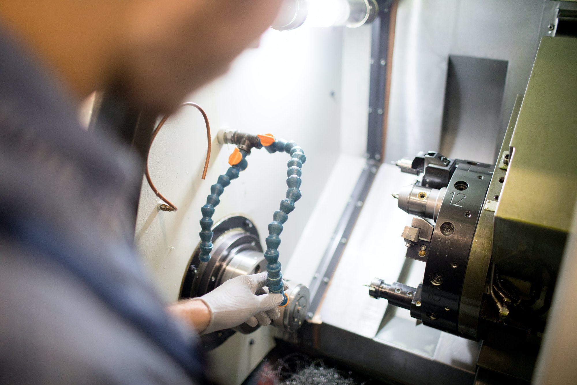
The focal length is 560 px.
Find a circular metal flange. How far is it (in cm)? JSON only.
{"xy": [222, 256], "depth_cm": 128.3}
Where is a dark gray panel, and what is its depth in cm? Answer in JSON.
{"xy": [472, 107], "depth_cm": 161.9}
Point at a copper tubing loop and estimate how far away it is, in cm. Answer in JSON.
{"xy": [204, 171], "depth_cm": 120.5}
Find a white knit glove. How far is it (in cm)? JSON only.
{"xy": [241, 303], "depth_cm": 110.3}
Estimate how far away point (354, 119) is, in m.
1.815
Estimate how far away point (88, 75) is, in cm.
66.0
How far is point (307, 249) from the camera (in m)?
1.662
